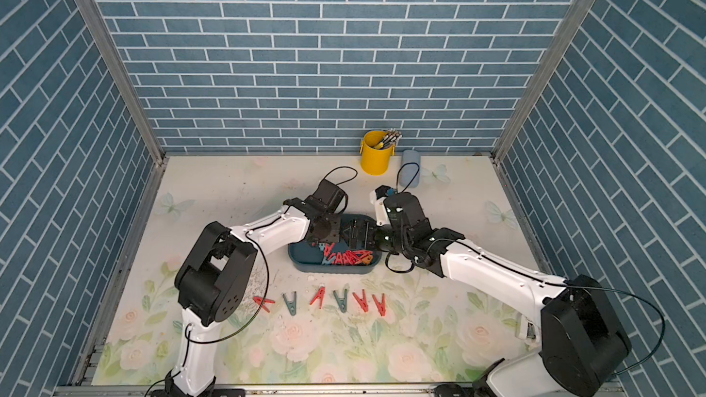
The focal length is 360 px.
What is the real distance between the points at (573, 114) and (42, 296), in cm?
131.0
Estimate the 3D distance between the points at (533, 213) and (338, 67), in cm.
73.8
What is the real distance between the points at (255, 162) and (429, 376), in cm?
79.9
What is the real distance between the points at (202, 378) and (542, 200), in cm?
100.8
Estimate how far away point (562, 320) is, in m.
0.434
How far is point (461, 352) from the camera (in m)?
0.833
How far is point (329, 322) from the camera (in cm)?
87.3
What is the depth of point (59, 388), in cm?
78.3
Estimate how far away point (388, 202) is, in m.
0.703
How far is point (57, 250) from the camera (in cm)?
77.4
